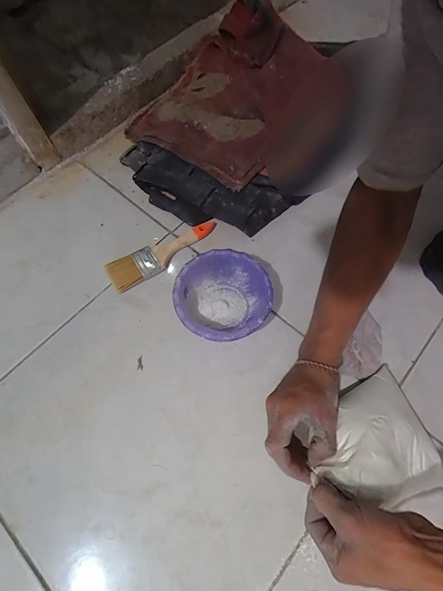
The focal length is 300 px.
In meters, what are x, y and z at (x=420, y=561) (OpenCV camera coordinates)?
(0.146, 0.195, 0.221)

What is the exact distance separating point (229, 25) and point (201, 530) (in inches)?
35.09

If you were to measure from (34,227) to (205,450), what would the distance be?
44.6 cm

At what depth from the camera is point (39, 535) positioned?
33.8 centimetres

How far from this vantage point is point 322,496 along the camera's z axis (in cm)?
27.1

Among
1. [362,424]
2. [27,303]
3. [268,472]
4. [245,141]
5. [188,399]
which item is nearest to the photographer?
[362,424]

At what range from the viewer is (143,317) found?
1.439 feet

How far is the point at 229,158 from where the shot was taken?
51.6 centimetres

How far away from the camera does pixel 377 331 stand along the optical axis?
420 mm

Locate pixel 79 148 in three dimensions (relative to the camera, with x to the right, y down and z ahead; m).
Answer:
(-0.272, -0.281, 0.577)

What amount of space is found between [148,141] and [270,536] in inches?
24.69

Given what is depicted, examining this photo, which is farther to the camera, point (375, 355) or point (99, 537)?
point (375, 355)

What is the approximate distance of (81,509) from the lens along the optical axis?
0.35m

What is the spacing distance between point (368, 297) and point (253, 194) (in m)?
0.25

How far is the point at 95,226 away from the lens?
0.51m

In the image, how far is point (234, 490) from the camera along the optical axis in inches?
13.91

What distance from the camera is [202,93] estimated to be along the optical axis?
0.60 meters

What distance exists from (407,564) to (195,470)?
218 millimetres

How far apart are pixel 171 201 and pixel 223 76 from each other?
0.32m

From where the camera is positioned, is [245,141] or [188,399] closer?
[188,399]

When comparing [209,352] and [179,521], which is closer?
[179,521]

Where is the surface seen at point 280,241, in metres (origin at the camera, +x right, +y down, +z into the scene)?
(0.096, -0.088, 0.493)

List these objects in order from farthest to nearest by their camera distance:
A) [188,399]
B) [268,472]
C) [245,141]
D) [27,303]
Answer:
[245,141], [27,303], [188,399], [268,472]
